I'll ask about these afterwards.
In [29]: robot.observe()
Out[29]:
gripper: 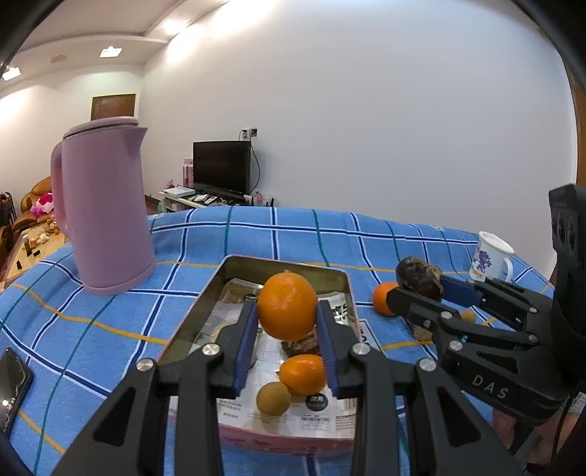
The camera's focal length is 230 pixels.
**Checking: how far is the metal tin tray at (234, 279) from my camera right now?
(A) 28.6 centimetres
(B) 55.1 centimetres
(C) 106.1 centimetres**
(A) 28.6 centimetres

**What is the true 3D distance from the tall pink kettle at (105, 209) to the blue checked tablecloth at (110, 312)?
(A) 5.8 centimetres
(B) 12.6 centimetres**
(B) 12.6 centimetres

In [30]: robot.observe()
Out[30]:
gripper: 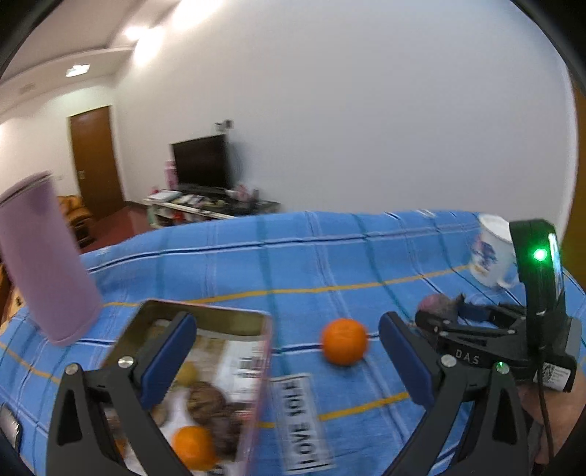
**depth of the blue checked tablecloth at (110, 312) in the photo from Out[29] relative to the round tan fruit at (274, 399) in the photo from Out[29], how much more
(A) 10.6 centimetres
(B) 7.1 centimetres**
(B) 7.1 centimetres

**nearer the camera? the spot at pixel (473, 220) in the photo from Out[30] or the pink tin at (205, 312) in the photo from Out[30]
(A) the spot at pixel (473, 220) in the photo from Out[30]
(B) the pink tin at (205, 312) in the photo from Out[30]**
(B) the pink tin at (205, 312) in the photo from Out[30]

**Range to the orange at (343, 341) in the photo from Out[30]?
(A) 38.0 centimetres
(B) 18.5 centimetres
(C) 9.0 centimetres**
(B) 18.5 centimetres

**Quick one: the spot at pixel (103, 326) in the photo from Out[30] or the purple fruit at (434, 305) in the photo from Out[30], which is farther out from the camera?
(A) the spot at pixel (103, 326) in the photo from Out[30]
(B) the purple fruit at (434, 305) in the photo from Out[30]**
(A) the spot at pixel (103, 326) in the photo from Out[30]

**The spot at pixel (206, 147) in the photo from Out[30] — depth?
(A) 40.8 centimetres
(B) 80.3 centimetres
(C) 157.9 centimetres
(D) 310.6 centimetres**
(C) 157.9 centimetres

